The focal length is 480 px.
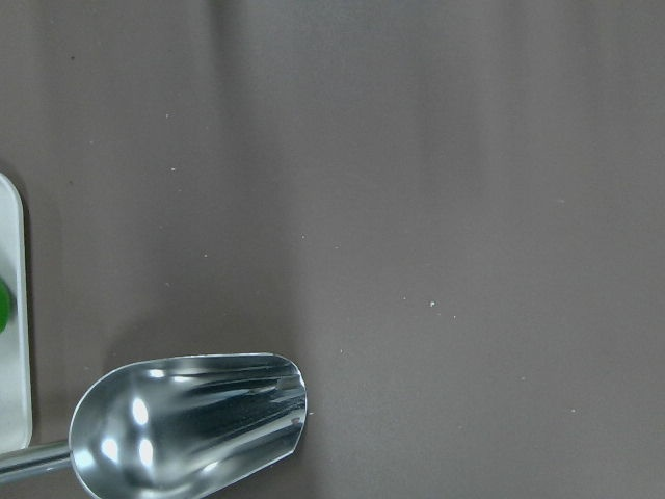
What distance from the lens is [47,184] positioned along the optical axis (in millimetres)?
338

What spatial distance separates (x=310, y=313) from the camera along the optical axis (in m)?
0.333

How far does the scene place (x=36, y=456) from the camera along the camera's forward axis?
0.298 metres

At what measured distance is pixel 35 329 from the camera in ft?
1.124

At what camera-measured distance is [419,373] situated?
33.0 centimetres

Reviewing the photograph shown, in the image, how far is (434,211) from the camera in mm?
325

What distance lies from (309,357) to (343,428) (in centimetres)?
5.6

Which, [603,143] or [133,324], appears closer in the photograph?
[603,143]

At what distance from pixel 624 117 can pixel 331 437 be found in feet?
0.959

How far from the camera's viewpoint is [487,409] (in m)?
0.329

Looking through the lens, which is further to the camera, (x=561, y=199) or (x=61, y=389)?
(x=61, y=389)

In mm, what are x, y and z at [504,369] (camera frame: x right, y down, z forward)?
(116, 83, 327)

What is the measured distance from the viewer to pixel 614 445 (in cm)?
32.6

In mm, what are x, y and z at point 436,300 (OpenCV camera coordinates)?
(70, 36, 328)

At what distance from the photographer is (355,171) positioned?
0.327 meters

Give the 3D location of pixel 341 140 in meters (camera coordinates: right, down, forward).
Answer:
(0.005, -0.073, 0.326)

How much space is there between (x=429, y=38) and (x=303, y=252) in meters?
0.166

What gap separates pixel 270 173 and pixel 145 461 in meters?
0.207

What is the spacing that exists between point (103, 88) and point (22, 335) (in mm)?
182

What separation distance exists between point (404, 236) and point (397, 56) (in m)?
0.121

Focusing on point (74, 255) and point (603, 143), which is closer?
point (603, 143)
